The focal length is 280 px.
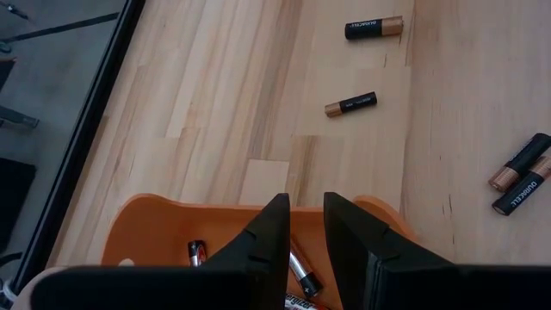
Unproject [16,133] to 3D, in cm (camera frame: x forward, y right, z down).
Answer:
(222.2, -210.0, -19.1)

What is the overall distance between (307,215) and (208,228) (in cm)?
10.3

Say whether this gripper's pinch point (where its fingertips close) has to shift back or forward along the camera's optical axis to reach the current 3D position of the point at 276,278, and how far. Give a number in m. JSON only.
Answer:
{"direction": "back", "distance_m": 0.045}

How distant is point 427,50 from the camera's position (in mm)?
229

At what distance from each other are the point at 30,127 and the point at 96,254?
2.57 metres

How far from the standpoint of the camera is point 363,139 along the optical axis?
8.95 inches

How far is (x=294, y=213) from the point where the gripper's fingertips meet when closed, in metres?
0.08

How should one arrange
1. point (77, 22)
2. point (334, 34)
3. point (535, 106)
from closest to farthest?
point (535, 106)
point (334, 34)
point (77, 22)

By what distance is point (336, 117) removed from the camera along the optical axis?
243mm

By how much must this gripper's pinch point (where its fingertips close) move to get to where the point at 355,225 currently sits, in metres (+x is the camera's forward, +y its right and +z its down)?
(-0.033, 0.011, -0.001)

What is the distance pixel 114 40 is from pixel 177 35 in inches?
4.22

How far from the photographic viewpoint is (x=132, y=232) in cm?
20.8

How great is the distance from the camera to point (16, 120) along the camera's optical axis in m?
2.10

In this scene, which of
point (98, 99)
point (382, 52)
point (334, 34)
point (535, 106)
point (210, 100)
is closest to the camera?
point (535, 106)

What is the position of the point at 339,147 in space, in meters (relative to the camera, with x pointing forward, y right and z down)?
(0.233, 0.052, -0.008)

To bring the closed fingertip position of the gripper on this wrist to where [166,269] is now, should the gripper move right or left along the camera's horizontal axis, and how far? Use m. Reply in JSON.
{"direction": "left", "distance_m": 0.024}

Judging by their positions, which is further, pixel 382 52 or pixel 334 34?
pixel 334 34

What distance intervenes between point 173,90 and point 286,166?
0.19 meters

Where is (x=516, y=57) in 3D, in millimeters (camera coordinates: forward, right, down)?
(201, 174, -73)

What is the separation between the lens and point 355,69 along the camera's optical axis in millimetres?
250

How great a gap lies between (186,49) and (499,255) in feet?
1.22

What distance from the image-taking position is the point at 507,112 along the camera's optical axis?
19.2 cm

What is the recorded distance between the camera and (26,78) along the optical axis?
248.4 cm

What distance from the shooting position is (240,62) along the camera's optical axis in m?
0.31

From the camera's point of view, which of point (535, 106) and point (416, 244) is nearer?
point (416, 244)

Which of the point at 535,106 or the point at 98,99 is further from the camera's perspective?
the point at 98,99

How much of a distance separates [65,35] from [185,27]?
2865mm
